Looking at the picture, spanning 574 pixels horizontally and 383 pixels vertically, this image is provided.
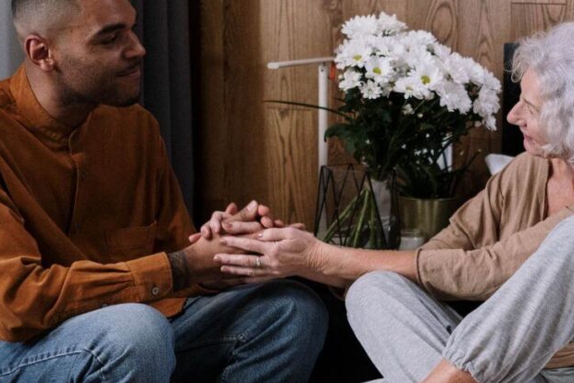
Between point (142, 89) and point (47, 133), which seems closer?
point (47, 133)

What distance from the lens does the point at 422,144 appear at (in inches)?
93.0

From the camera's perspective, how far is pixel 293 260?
2.07 metres

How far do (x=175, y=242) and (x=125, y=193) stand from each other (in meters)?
0.16

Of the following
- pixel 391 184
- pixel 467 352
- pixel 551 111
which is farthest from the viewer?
pixel 391 184

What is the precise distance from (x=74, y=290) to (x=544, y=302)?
2.64 feet

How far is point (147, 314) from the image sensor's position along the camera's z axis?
1826 millimetres

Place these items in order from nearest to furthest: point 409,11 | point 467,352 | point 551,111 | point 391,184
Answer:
point 467,352
point 551,111
point 391,184
point 409,11

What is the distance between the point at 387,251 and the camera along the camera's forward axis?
2.08 meters

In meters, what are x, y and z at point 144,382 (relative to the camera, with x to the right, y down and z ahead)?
(-0.24, 0.33, 1.77)

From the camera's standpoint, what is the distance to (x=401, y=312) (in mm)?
1818

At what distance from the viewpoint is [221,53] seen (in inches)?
121

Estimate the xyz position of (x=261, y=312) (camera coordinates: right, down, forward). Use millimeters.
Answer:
(-51, 241, 2068)

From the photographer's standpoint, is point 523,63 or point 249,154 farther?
point 249,154

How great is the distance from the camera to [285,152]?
9.90 ft

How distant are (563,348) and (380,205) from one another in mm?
589

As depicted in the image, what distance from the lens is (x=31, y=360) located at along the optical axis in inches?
71.2

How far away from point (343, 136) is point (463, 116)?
273 mm

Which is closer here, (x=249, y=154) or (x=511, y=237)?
(x=511, y=237)

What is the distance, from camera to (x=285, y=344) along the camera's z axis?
2.04 meters

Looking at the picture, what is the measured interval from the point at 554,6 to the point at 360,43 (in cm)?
58

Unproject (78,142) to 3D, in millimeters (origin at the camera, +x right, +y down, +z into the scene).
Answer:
(-416, -97, 2083)

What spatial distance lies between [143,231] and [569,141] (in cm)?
89
